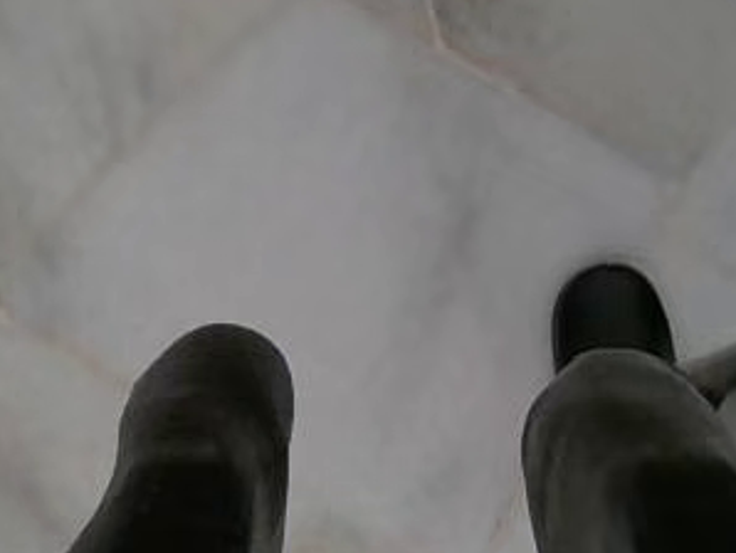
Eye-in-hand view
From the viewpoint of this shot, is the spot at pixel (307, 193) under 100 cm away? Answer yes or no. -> Yes.
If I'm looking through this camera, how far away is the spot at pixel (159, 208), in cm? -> 66.4 cm.
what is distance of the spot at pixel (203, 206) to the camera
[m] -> 0.660 m.
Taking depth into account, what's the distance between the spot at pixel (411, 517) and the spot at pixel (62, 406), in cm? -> 24.8 cm.
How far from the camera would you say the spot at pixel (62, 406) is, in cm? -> 67.5 cm.
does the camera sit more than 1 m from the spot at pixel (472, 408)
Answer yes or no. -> No.
